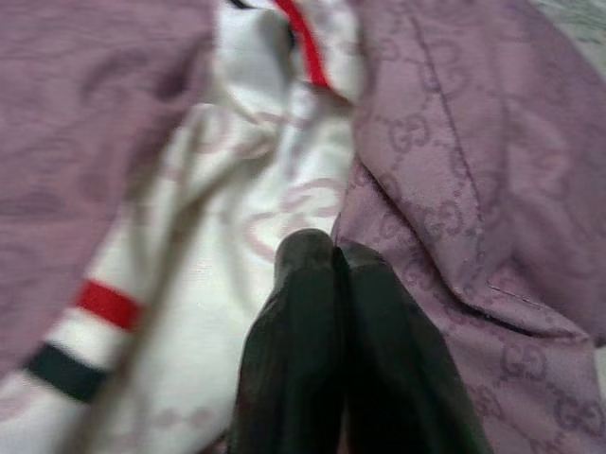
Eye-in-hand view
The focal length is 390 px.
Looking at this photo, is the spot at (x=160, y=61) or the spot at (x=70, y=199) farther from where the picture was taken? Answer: the spot at (x=160, y=61)
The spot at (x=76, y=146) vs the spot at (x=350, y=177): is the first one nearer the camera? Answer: no
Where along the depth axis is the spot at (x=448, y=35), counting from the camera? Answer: 5.5 inches
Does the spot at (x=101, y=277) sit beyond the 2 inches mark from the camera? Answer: yes
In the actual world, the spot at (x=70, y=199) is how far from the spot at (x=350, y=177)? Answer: 4.2 inches
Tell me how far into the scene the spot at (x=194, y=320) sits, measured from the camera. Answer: 4.3 inches
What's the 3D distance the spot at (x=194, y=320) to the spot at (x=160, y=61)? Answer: 5.5 inches
